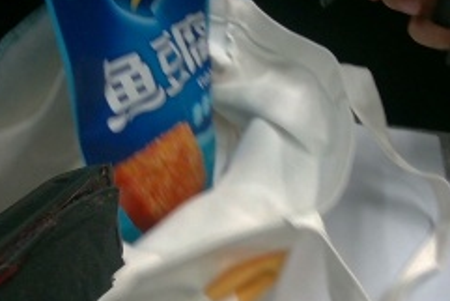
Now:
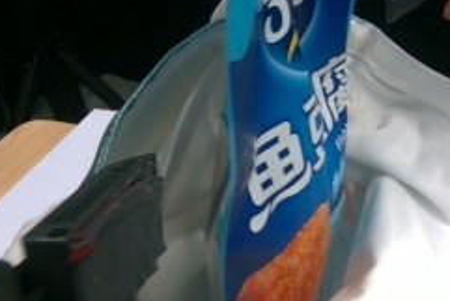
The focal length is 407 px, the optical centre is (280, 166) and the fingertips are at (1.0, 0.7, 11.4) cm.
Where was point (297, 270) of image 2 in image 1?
[163, 172]
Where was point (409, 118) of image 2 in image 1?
[280, 73]
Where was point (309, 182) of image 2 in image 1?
[164, 103]
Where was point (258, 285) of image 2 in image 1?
[125, 176]
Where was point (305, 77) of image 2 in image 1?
[152, 23]
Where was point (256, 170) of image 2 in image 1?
[112, 86]
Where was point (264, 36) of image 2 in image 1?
out of view
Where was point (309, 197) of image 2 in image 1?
[166, 115]
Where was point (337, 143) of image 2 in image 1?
[198, 81]
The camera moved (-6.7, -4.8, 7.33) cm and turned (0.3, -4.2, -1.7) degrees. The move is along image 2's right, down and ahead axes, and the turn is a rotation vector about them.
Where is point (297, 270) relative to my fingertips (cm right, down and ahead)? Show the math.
Same point in image 1: (163, 172)
Lens distortion: small
With the camera's turn undone = (163, 172) rotated by (-0.3, 4.2, 1.7) degrees = (195, 171)
Disparity in x = 195 - 297 = -102 px
Pixels from centre = 195 - 280 = -85 px
Depth = (focal length × move right - pixels from centre × move ahead) / disparity = (407 × (-6.7) - (-85) × 7.33) / (-102) = (-2726.9 - (-623.05)) / (-102) = -2103.85 / (-102) = 20.6 cm
Right of the camera = (x - centre x) × depth / focal length = (297 - 280) × 20.6 / 407 = 0.9 cm
Down from the camera = (y - centre y) × depth / focal length = (270 - 166) × 20.6 / 407 = 5.3 cm
Offset = (right, down, depth) - fingertips = (0.9, 5.3, 20.6) - (1.0, 0.7, 11.4) = (-0.1, 4.6, 9.2) cm
Between the fingers? no
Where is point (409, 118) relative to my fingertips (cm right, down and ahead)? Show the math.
Same point in image 1: (280, 73)
Lens distortion: small
With the camera's turn undone = (280, 73) rotated by (-0.3, 4.2, 1.7) degrees = (313, 75)
Disparity in x = 313 - 409 = -96 px
Pixels from centre = 313 - 280 = 33 px
Depth = (focal length × move right - pixels from centre × move ahead) / disparity = (407 × (-6.7) - 33 × 7.33) / (-96) = (-2726.9 - 241.89) / (-96) = -2968.79 / (-96) = 30.9 cm
Right of the camera = (x - centre x) × depth / focal length = (409 - 280) × 30.9 / 407 = 9.8 cm
Down from the camera = (y - centre y) × depth / focal length = (118 - 166) × 30.9 / 407 = -3.6 cm
Offset = (right, down, depth) - fingertips = (9.8, -3.6, 30.9) - (1.0, 0.7, 11.4) = (8.8, -4.3, 19.5) cm
Between the fingers? no
